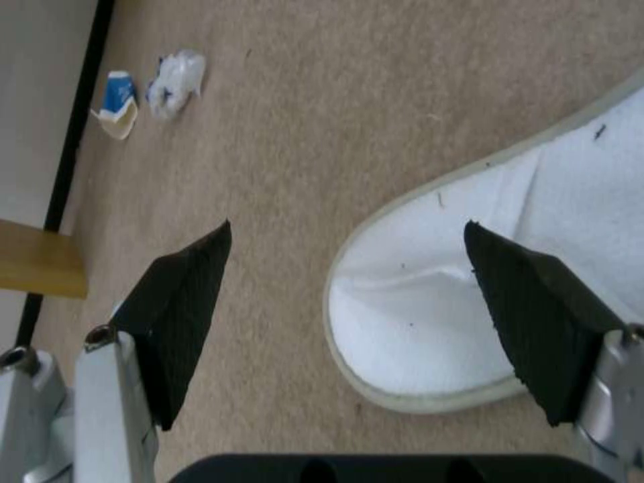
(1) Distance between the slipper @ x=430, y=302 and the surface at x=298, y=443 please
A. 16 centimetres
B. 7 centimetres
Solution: A. 16 centimetres
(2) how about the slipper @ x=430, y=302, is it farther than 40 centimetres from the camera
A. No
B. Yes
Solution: A. No
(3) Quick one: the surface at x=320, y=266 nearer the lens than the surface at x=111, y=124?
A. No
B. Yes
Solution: B. Yes
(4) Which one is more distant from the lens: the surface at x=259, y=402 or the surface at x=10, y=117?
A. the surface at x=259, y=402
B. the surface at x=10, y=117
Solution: B. the surface at x=10, y=117
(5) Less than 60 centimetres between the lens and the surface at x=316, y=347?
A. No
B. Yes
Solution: B. Yes
